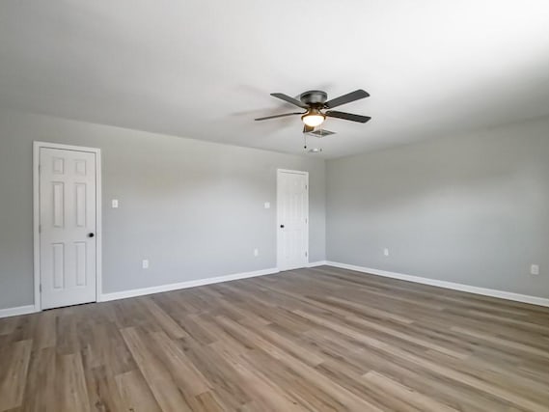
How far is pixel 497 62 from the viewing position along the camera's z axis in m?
2.46

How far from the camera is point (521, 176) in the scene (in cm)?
410

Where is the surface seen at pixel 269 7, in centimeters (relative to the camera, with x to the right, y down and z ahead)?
(-3, -121, 179)

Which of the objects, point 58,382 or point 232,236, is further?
point 232,236

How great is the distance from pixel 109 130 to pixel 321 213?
4553mm

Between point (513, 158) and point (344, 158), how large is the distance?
297 cm

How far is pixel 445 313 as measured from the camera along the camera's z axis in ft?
11.9

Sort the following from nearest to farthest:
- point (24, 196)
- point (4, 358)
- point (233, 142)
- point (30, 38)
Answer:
point (30, 38) < point (4, 358) < point (24, 196) < point (233, 142)

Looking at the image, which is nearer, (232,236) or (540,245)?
(540,245)

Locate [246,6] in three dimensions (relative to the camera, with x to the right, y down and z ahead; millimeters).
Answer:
(-172, -1214, 1783)

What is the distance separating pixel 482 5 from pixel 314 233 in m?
5.25

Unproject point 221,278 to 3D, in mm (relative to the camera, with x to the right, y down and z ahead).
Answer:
(-949, 1289, 5212)

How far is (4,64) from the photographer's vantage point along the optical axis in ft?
7.90

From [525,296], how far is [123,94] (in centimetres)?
560

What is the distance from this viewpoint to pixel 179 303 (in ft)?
13.1

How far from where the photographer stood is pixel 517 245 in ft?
13.5

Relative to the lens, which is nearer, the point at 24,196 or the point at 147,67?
the point at 147,67

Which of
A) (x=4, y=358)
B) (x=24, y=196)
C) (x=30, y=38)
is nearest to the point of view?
(x=30, y=38)

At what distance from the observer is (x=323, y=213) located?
689 centimetres

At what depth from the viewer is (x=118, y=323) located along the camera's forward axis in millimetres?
3266

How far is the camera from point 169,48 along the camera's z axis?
7.30 feet

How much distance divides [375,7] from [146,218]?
3.97 meters

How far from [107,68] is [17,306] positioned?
3.14m
